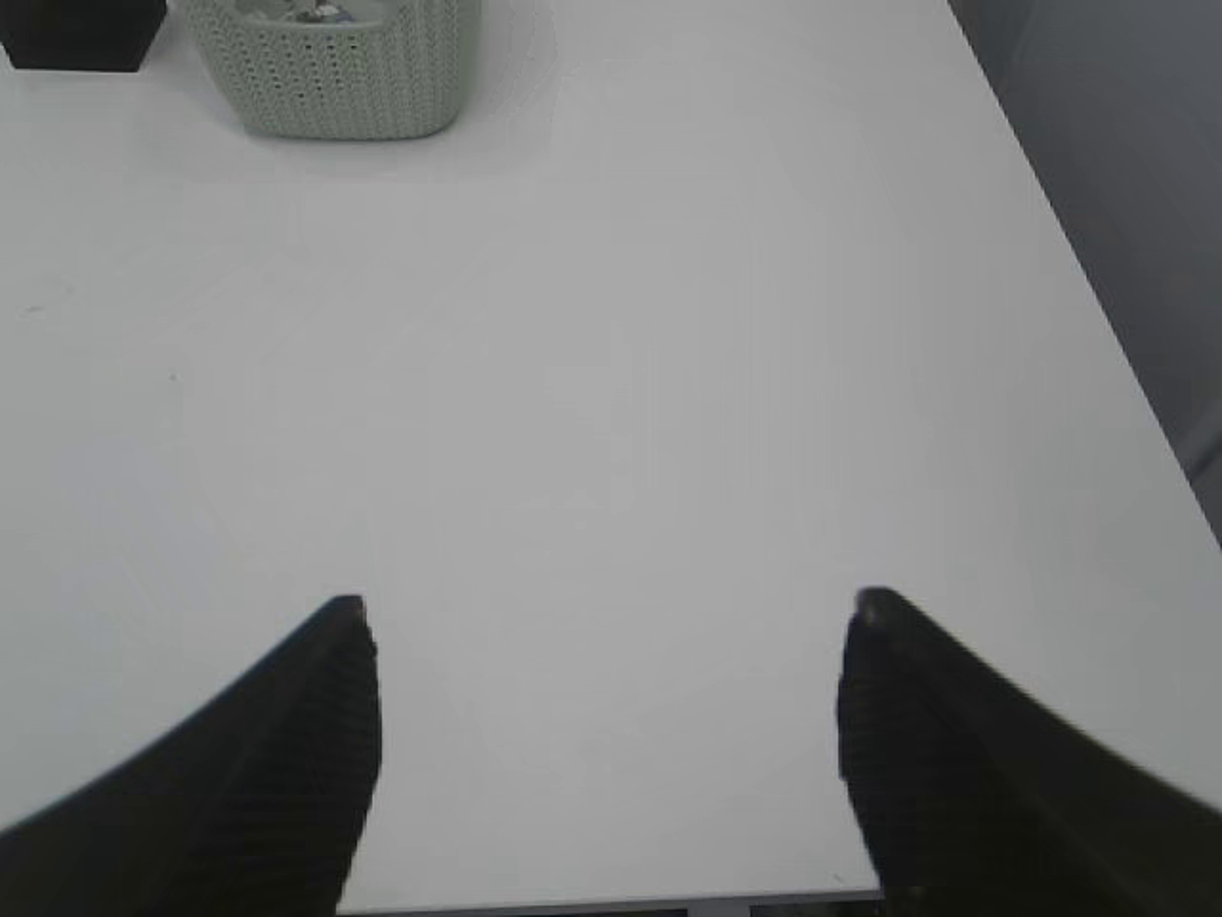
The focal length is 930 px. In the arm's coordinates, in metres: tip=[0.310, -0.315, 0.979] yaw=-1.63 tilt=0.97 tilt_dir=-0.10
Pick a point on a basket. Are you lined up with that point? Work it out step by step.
Basket: at (384, 75)
Where the gripper would land, going straight down: (562, 847)
Gap right in the picture ≈ -0.092 m
Gap up in the picture ≈ 0.360 m
Picture right, in the arm's axes = (cos(yaw), sin(yaw)) = (cos(-1.63), sin(-1.63)) = (-0.059, -0.998)
Picture up, in the arm's axes = (-sin(yaw), cos(yaw)) = (0.998, -0.059)
Move = gap right × picture right + gap up × picture up = -0.092 × (-0.059, -0.998) + 0.360 × (0.998, -0.059) = (0.365, 0.071) m
Goal = tip + move = (0.310, -0.315) + (0.365, 0.071) = (0.675, -0.244) m
Length of the move = √(0.365² + 0.071²) = 0.372 m
Lined up (within 0.02 m)? 0.372 ≥ 0.02, so no
